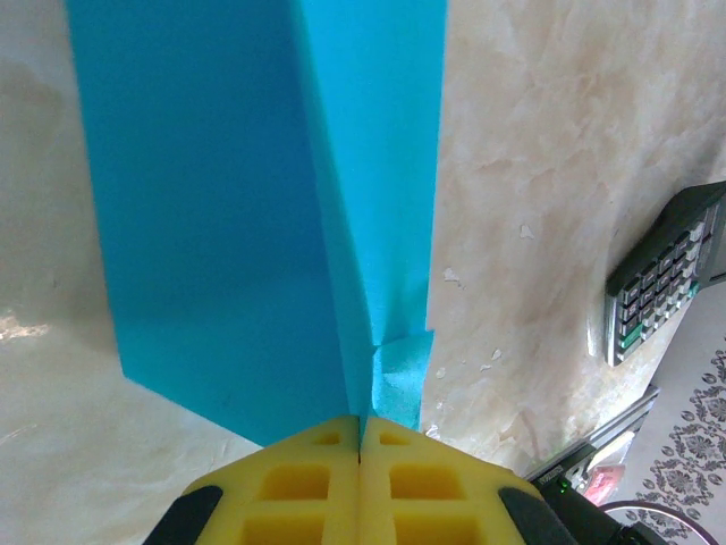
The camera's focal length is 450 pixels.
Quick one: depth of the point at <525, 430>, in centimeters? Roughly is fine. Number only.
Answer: 33
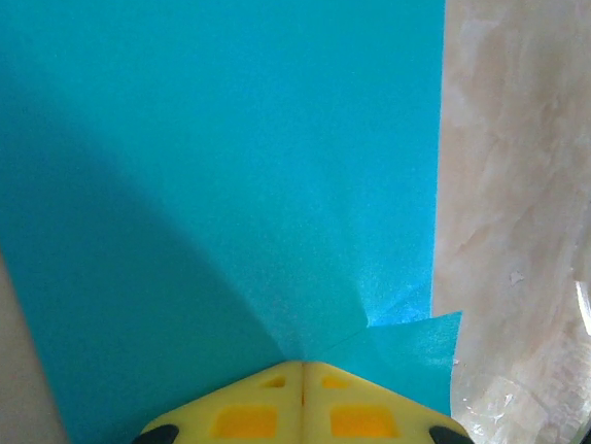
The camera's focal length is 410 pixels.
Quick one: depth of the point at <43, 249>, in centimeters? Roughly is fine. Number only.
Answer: 6
